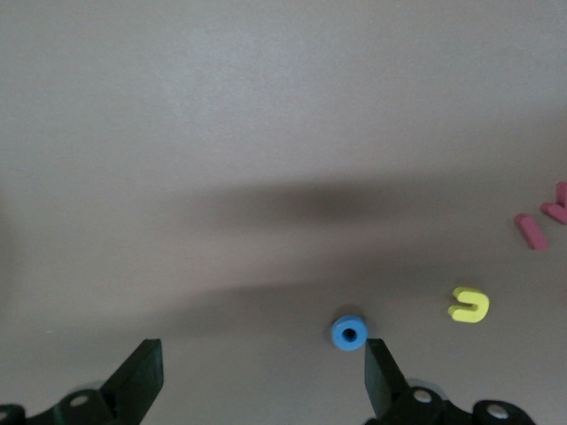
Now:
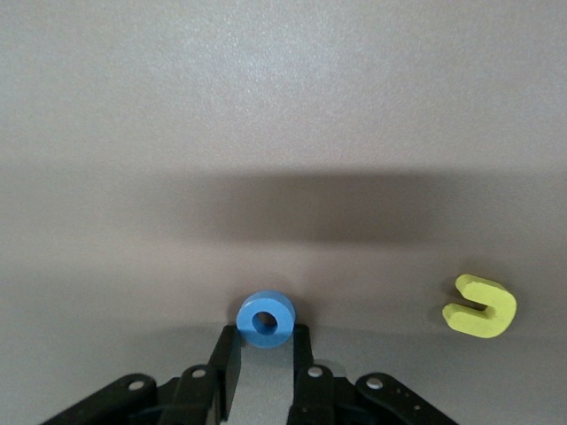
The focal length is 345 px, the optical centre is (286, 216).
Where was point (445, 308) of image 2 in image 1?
[449, 308]
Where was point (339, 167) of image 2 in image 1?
[380, 237]
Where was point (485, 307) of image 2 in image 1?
[472, 305]
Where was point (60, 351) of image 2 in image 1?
[210, 373]
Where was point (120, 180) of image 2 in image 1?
[250, 260]
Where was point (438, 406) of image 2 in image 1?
[453, 369]
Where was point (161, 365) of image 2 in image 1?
[279, 371]
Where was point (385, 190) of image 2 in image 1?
[407, 246]
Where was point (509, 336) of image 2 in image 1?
[488, 319]
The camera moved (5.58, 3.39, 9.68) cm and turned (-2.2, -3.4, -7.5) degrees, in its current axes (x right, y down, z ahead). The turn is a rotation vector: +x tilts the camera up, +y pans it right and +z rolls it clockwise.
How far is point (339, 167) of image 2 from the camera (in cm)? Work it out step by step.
Match in image 1: (380, 237)
Lens distortion: small
Corrected for the turn = (380, 237) rotated by (2.2, 3.4, 7.5) degrees = (399, 238)
Disparity in y = 238 - 167 = 71 px
Pixels from centre = 238 - 216 = 22 px
Depth = (focal length × move down - pixels from centre × move ahead) / disparity = (345 × 3.39 - 22 × 9.68) / 71 = (1169.55 - 212.96) / 71 = 956.59 / 71 = 13.5 cm
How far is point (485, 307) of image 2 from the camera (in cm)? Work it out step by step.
Match in image 1: (472, 305)
Lens distortion: small
Corrected for the turn = (472, 305) rotated by (2.2, 3.4, 7.5) degrees = (484, 319)
Disparity in y = 319 - 307 = 12 px
Pixels from centre = 319 - 216 = 103 px
Depth = (focal length × move down - pixels from centre × move ahead) / disparity = (345 × 3.39 - 103 × 9.68) / 12 = (1169.55 - 997.04) / 12 = 172.51 / 12 = 14.4 cm
